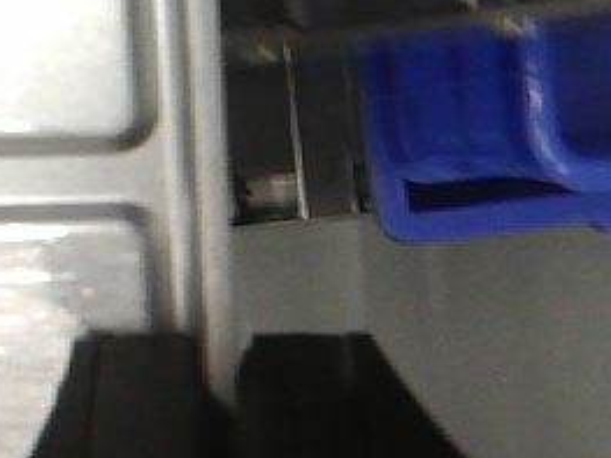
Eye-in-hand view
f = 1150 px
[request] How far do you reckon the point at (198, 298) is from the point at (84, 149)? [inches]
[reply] Approximately 0.8 in.
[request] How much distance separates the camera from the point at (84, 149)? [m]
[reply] Approximately 0.125 m.
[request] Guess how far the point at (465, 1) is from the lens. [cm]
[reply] Approximately 25.7 cm.
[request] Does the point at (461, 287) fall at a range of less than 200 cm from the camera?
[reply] Yes.
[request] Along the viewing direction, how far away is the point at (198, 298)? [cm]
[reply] Approximately 12.3 cm.
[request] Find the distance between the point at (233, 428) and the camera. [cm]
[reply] Approximately 10.2 cm.
